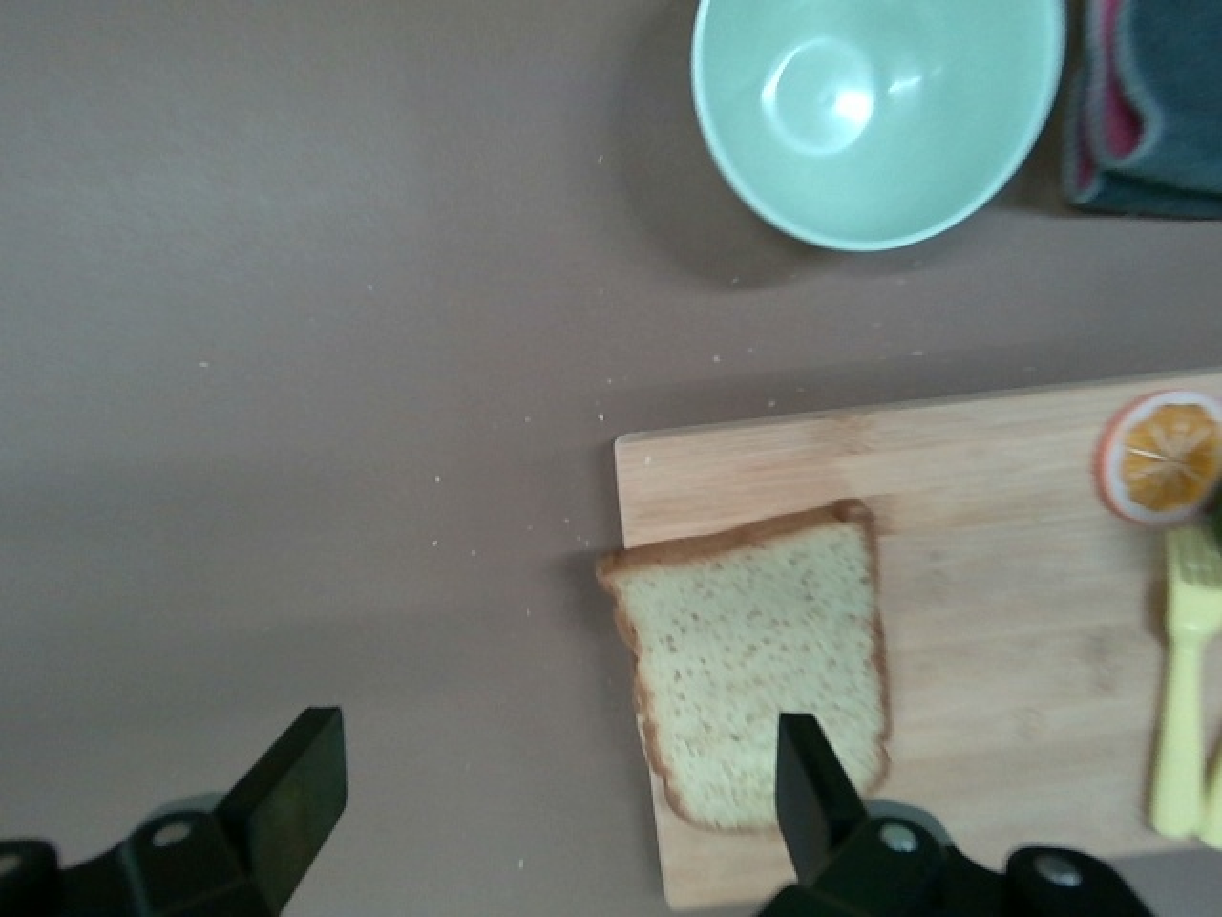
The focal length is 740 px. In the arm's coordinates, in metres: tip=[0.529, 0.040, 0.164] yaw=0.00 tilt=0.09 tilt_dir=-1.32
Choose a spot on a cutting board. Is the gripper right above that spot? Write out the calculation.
Cutting board: at (1020, 600)
Going straight down, the gripper lands at: (578, 519)
Gap right in the image ≈ 0.197 m
Gap up in the image ≈ -0.038 m
Image right, in the arm's axes = (cos(yaw), sin(yaw)) = (cos(0.00), sin(0.00)) = (1.000, 0.000)
Image up, in the arm's axes = (-sin(yaw), cos(yaw)) = (0.000, 1.000)
Move = gap right × image right + gap up × image up = 0.197 × (1.000, 0.000) + (-0.038) × (0.000, 1.000) = (0.197, -0.038) m
Goal = tip + move = (0.529, 0.040) + (0.197, -0.038) = (0.726, 0.002) m
Distance to move = √(0.197² + (-0.038)²) = 0.201 m
Lined up (within 0.02 m)? 0.201 ≥ 0.02, so no
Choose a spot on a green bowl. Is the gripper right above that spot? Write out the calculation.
Green bowl: at (863, 123)
Going straight down, the gripper lands at: (578, 519)
Gap right in the image ≈ 0.113 m
Gap up in the image ≈ 0.161 m
Image right, in the arm's axes = (cos(yaw), sin(yaw)) = (cos(0.00), sin(0.00)) = (1.000, 0.000)
Image up, in the arm's axes = (-sin(yaw), cos(yaw)) = (0.000, 1.000)
Move = gap right × image right + gap up × image up = 0.113 × (1.000, 0.000) + 0.161 × (0.000, 1.000) = (0.113, 0.161) m
Goal = tip + move = (0.529, 0.040) + (0.113, 0.161) = (0.642, 0.201) m
Distance to move = √(0.113² + 0.161²) = 0.197 m
Lined up (within 0.02 m)? 0.197 ≥ 0.02, so no
